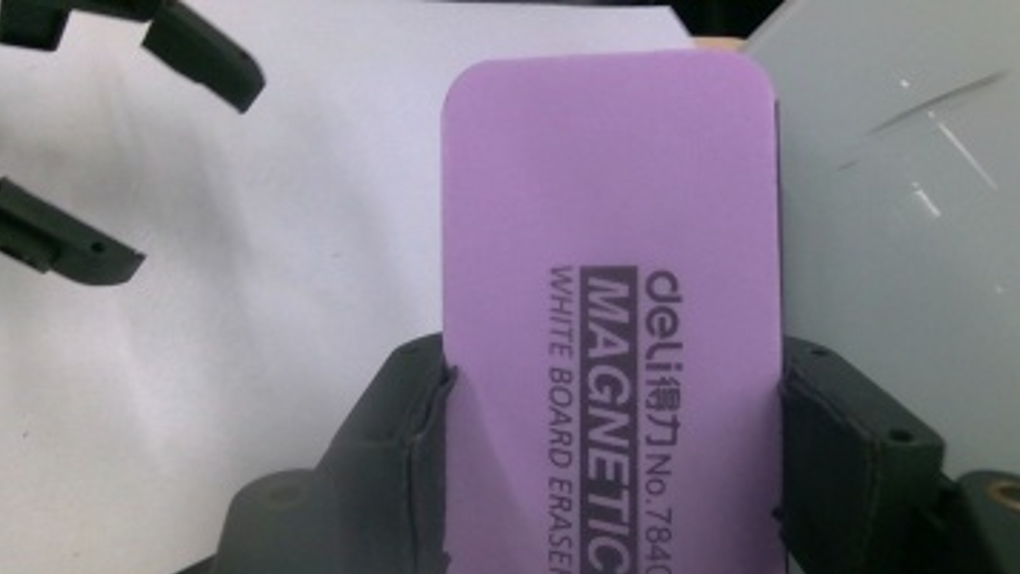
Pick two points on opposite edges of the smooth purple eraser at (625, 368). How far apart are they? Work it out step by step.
True size ≈ 4.5 cm
Endpoints: (458, 368), (778, 368)
Size in the image = 778 - 458 = 320 px
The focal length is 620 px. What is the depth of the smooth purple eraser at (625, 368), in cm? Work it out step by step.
Distance from the camera = focal length × true size / size in the image = 620 × 4.5 / 320 = 8.7 cm
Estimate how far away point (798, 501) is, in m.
0.08
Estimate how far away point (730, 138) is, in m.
0.09
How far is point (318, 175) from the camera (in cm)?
30.5
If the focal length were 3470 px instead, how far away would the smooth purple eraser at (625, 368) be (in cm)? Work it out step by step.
Distance from the camera = focal length × true size / size in the image = 3470 × 4.5 / 320 = 48.8 cm
